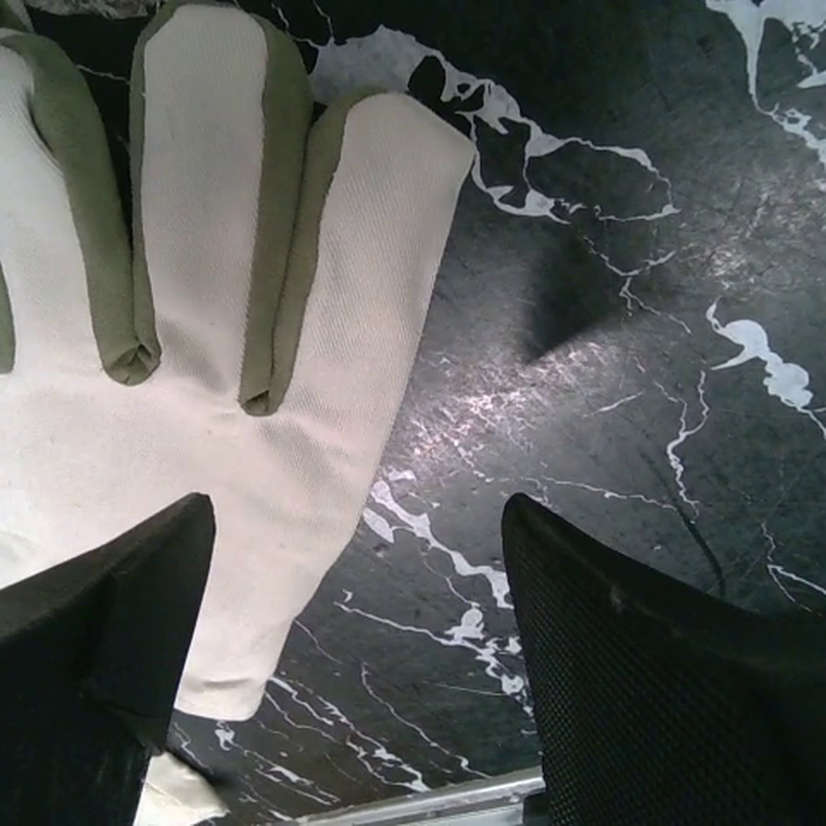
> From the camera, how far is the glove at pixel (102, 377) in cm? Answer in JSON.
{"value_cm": 17.1}
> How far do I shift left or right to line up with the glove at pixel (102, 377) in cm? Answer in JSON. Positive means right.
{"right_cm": -6.5}
